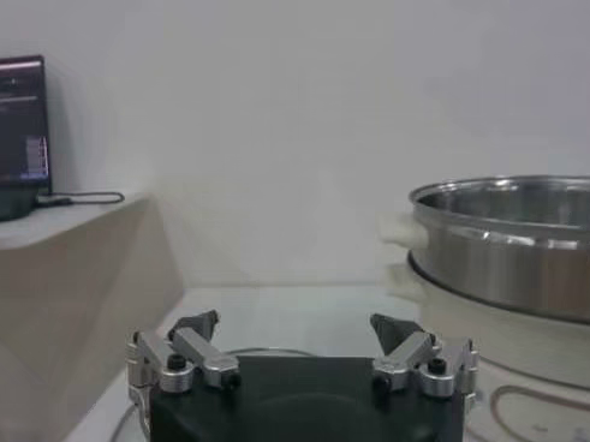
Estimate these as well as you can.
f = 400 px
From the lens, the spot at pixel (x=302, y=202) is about seven hundred forty-nine millimetres away.
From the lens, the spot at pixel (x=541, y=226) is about three hundred fourteen millimetres away.
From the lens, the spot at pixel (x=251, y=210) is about seven hundred fifty-eight millimetres away.
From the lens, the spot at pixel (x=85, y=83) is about seven hundred thirty-two millimetres away.
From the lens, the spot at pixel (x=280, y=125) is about seven hundred twenty-four millimetres away.
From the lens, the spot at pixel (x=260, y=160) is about seven hundred thirty-eight millimetres away.
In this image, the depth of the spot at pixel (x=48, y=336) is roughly eight hundred forty-three millimetres.
